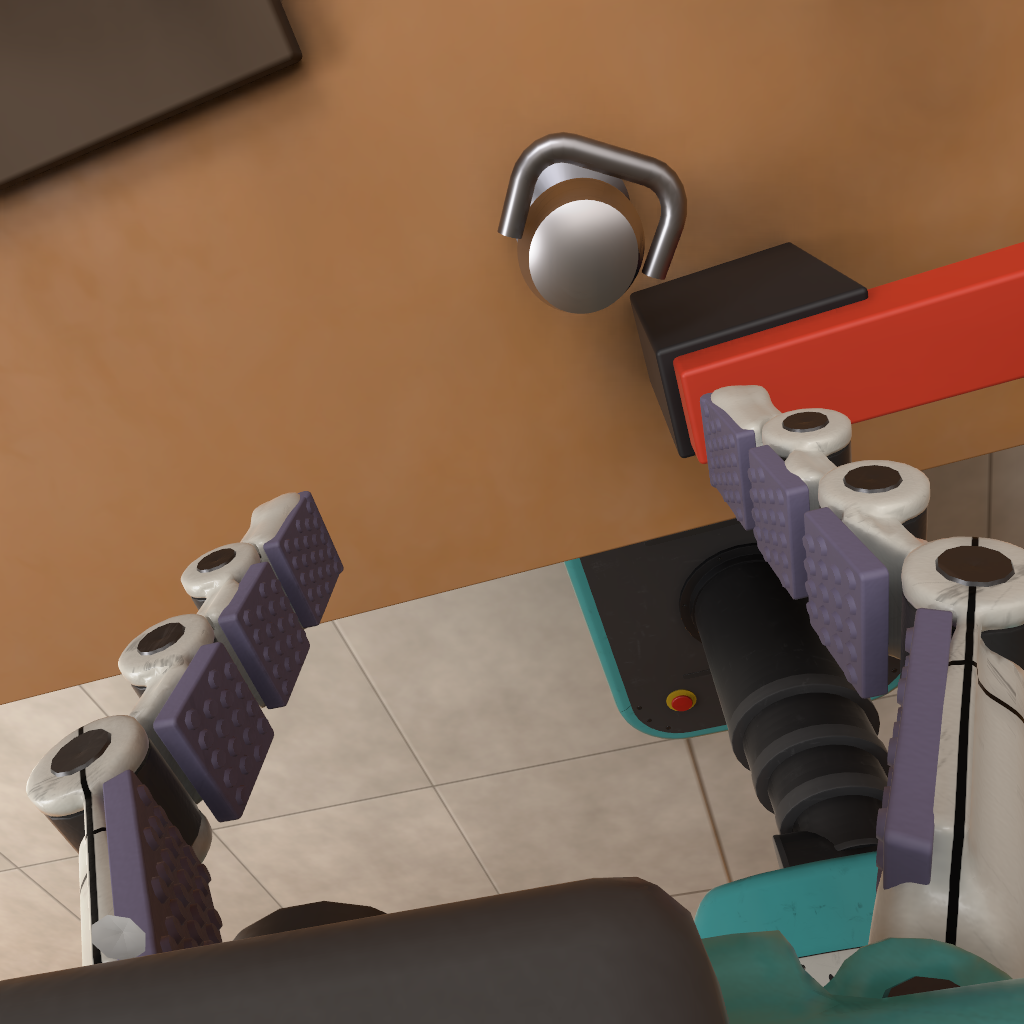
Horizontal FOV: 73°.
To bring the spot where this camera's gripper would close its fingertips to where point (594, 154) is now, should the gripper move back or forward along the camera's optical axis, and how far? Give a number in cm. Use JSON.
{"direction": "forward", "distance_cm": 5.2}

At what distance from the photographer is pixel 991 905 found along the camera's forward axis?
0.185ft

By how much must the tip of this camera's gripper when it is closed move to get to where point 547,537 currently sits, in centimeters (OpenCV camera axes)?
(1.9, 1.4, 22.2)

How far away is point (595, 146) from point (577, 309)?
47 millimetres

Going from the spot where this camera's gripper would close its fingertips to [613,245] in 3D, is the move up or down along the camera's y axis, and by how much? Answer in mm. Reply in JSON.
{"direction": "up", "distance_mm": 80}

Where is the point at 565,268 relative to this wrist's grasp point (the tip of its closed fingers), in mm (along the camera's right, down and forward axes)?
(17, -75, 64)

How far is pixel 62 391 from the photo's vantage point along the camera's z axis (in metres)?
0.34

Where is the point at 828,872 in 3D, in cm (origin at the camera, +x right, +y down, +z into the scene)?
(25.6, 29.2, 55.7)

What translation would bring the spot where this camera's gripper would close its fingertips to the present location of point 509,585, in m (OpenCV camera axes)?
(-0.005, 0.139, 1.145)

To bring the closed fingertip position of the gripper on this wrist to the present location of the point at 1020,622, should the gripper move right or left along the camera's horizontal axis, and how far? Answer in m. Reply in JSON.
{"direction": "right", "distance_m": 0.057}

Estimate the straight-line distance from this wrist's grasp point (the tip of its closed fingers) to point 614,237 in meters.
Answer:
0.11

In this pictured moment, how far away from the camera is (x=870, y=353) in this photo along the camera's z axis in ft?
0.71

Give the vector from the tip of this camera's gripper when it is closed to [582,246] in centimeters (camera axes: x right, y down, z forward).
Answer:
(2.2, -8.0, 6.0)

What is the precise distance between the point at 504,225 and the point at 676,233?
5.3 centimetres

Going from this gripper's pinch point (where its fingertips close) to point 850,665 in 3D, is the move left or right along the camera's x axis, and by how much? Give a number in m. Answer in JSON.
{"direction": "right", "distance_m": 0.048}

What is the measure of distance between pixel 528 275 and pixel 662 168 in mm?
52

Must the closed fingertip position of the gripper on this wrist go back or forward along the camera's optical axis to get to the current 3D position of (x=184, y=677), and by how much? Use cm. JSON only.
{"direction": "back", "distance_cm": 4.5}

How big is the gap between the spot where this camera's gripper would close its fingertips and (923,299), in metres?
0.15

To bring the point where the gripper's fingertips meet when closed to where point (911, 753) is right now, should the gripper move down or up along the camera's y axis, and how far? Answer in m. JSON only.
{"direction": "down", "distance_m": 0.023}

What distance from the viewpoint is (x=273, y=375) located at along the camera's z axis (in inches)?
12.90
